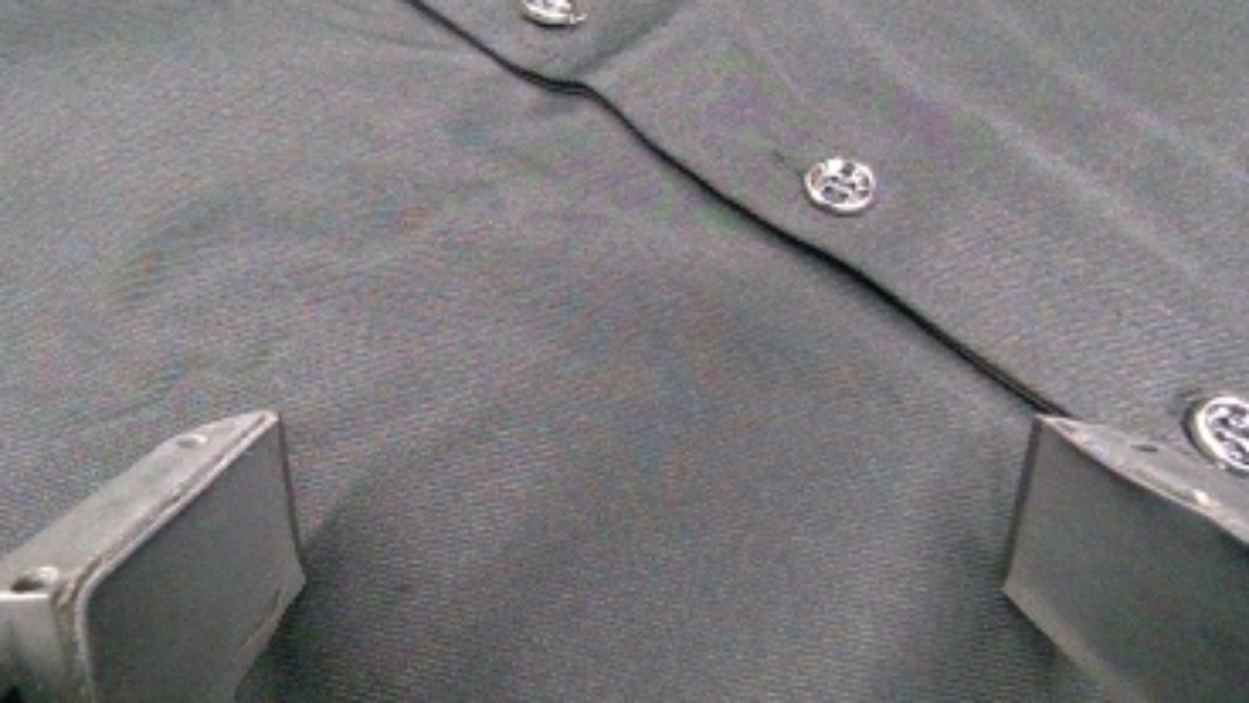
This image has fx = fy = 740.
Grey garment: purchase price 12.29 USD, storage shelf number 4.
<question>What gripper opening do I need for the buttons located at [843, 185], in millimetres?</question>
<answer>11</answer>
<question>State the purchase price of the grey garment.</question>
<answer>12.29 USD</answer>
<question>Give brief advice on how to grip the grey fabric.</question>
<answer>Pinch a fold gently, without snagging it</answer>
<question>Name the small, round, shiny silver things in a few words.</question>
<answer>Metallic buttons</answer>
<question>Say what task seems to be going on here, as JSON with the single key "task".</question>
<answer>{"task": "handling or folding a garment"}</answer>
